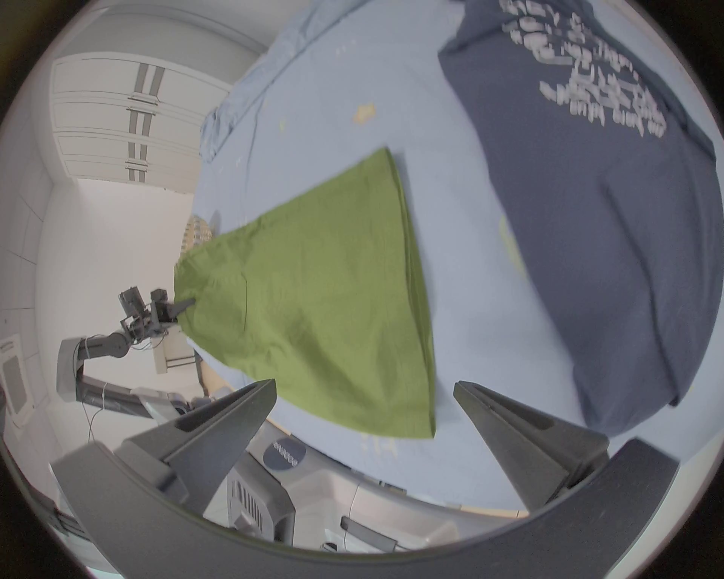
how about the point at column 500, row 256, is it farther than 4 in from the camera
Yes
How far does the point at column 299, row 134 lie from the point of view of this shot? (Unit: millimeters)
Around 266 mm
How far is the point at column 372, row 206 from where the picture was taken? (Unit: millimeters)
Around 178 mm
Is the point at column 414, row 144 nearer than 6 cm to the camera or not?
No
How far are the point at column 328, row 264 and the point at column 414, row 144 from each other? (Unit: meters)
Around 0.150 m
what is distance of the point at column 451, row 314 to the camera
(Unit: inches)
Around 5.6 in
